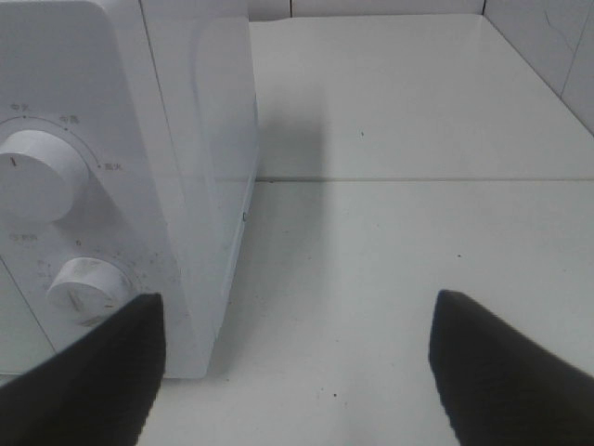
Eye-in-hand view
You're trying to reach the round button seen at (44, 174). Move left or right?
left
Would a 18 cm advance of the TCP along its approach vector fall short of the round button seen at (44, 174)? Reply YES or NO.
NO
